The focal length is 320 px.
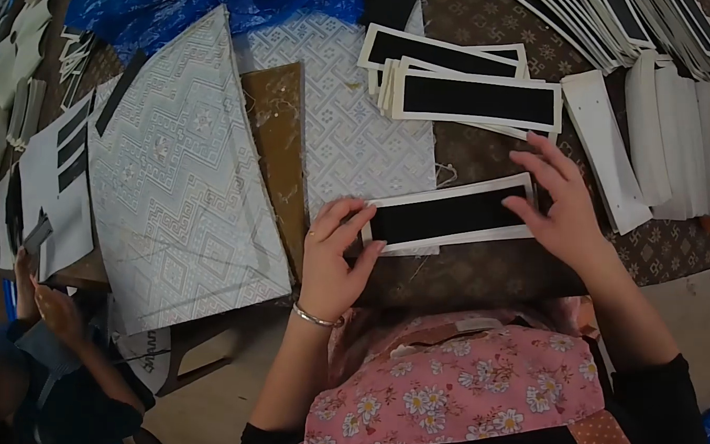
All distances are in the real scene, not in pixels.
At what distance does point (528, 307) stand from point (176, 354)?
96.5cm

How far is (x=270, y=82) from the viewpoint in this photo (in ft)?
1.312

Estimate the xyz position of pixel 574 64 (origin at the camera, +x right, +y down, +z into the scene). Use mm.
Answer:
(292, -216, 324)

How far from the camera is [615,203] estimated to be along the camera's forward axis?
12.02 inches

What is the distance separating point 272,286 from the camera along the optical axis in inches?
15.54

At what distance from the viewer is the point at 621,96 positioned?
0.311 m

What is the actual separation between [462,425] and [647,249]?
14.54 inches

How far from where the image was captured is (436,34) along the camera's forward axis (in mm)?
362

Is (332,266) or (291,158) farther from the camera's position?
(291,158)

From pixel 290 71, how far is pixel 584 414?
0.486m

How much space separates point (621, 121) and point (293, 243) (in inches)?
18.61

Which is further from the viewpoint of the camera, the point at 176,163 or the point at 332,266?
the point at 176,163

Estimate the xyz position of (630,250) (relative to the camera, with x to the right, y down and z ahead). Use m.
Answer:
(0.367, 0.042, 0.314)

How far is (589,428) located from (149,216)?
23.20 inches

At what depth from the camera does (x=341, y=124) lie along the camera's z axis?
390 mm

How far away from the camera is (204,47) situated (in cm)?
40.7

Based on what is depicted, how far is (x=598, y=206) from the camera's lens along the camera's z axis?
32.5cm

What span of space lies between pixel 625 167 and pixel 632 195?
0.039 meters

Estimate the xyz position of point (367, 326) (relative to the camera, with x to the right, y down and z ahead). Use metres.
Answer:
(0.015, 0.149, 0.444)

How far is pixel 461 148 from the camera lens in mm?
361

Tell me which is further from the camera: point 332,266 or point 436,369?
point 332,266
